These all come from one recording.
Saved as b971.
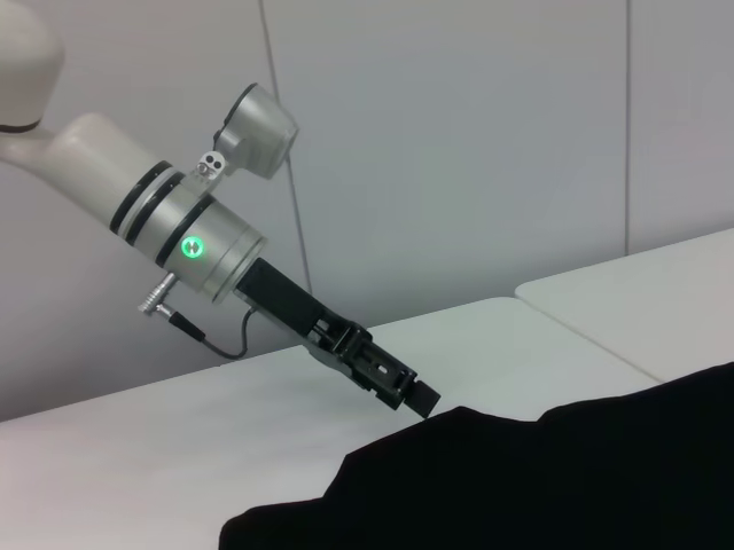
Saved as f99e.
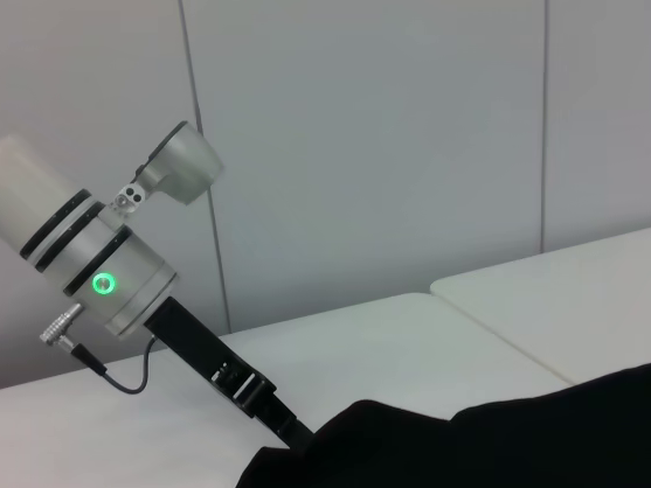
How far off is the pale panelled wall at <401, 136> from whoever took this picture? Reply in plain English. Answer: The depth is 0.794 m.
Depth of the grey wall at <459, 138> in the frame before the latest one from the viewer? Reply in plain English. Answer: Estimated at 0.774 m.
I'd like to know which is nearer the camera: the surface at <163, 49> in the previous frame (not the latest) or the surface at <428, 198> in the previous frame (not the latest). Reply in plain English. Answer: I'd say the surface at <163, 49> in the previous frame (not the latest).
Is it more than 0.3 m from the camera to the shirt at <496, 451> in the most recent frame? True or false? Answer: True
